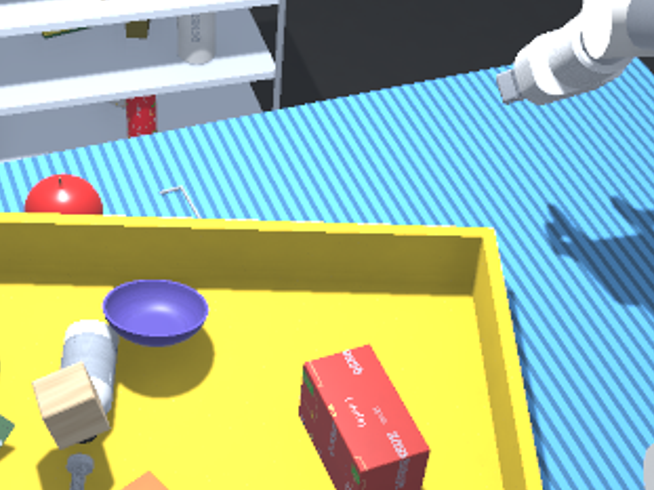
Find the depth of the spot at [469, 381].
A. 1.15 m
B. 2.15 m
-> A
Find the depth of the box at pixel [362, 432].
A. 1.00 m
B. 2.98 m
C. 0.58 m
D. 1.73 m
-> A
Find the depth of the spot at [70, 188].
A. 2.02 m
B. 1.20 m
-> B
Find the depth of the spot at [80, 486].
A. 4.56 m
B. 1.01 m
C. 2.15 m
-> B
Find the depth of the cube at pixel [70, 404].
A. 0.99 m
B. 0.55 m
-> A
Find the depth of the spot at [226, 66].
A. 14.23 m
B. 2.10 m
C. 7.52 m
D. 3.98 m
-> B
